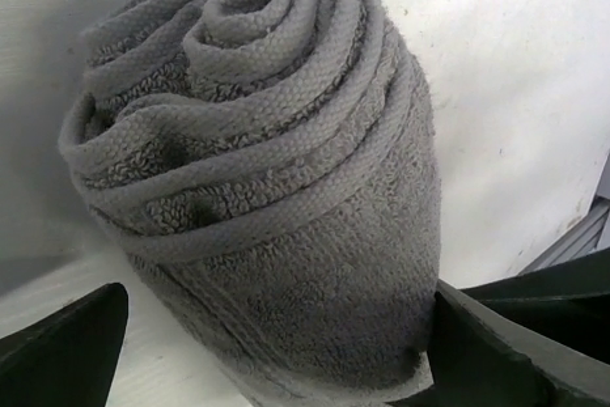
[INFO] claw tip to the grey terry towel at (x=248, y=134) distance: 7 cm
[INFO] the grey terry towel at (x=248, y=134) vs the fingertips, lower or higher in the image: higher
